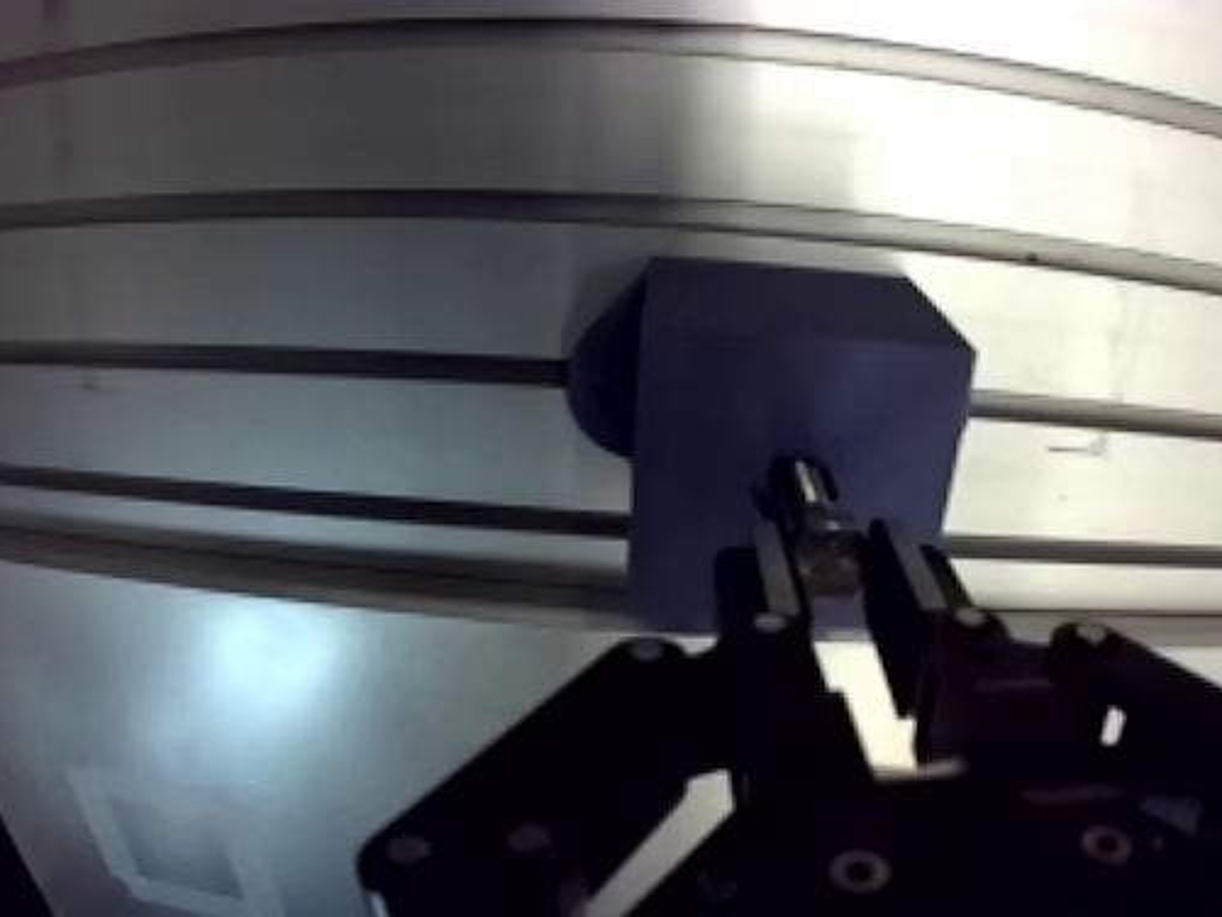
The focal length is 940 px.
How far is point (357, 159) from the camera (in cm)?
24.9
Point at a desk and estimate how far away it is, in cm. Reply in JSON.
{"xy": [247, 271], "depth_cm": 26.4}
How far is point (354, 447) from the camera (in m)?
0.288
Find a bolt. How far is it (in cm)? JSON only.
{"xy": [811, 518], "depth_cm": 18.5}
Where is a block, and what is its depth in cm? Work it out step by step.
Position in the image: (732, 391)
Edge pixels: (627, 462), (973, 351)
Size in pixels = √((973 − 627)² + (462 − 351)²) = 363 px
True size ≈ 8.2 cm
Depth = focal length × true size / size in pixels = 940 × 8.2 / 363 = 21.2 cm
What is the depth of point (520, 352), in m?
0.274
